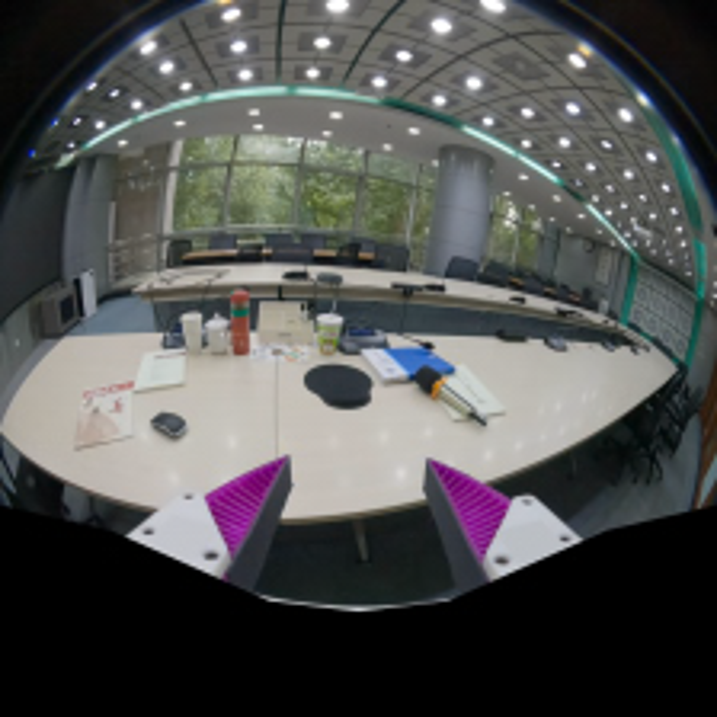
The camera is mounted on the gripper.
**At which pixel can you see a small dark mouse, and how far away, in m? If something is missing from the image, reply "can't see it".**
<168, 424>, 0.5 m

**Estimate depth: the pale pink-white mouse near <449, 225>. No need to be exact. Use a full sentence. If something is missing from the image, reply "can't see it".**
can't see it

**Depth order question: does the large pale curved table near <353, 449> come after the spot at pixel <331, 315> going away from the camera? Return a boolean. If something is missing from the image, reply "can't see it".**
False

